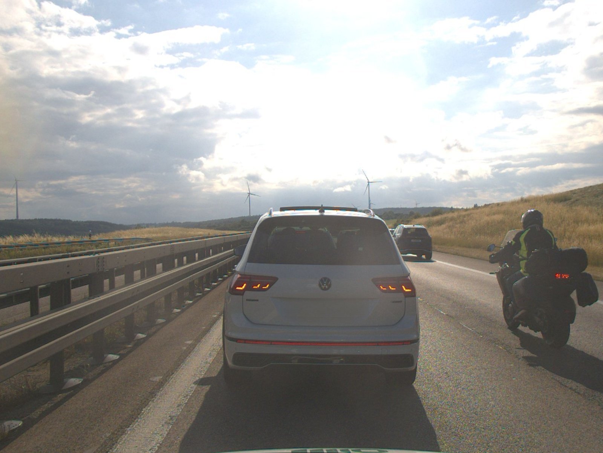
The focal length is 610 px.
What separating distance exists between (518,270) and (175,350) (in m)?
4.70

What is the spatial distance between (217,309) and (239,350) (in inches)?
243

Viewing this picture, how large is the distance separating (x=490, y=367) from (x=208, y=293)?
347 inches

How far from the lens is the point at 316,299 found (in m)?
5.18

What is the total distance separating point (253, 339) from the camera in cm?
504

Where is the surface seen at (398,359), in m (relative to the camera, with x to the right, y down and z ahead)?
(0.80, 1.04, 5.01)

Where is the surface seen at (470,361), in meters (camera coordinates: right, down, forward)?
(1.94, 1.46, 6.95)

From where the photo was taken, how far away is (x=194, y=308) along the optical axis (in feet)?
38.4

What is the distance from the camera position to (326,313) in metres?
5.06

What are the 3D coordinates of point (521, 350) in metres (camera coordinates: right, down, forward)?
(2.72, 1.47, 7.53)

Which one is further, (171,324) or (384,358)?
(171,324)

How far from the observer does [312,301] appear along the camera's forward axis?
5.09m

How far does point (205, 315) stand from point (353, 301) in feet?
18.7

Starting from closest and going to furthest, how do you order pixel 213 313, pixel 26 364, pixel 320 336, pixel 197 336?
pixel 26 364 → pixel 320 336 → pixel 197 336 → pixel 213 313

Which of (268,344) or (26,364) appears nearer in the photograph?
(26,364)

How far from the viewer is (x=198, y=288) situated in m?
16.5

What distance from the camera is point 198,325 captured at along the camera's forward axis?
30.6 ft

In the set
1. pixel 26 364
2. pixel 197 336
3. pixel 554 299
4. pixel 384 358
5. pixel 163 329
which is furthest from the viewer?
pixel 163 329

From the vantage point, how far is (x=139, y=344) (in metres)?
8.29

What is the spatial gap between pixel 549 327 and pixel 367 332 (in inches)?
154

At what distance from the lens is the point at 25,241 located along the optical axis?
37.8m

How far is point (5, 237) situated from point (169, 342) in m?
31.1

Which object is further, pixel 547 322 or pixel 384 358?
pixel 547 322
